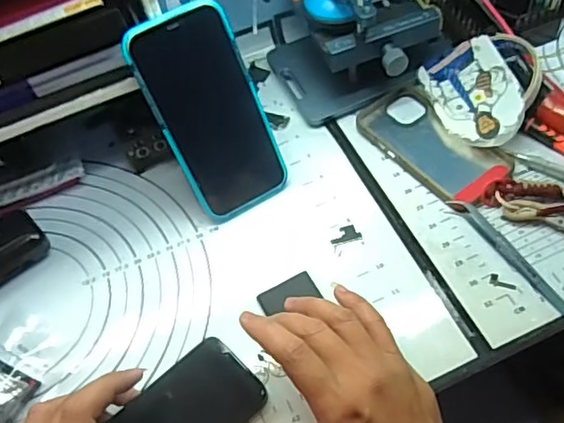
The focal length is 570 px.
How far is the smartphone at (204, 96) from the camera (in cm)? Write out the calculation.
Edge pixels: (163, 13), (258, 204)
Physical size across the view ≈ 16.1 cm
Apparent size = √((258 − 163)² + (204 − 13)²) = 213 px
Distance from the camera = focal length × physical size / apparent size = 570 × 16.1 / 213 = 43.1 cm
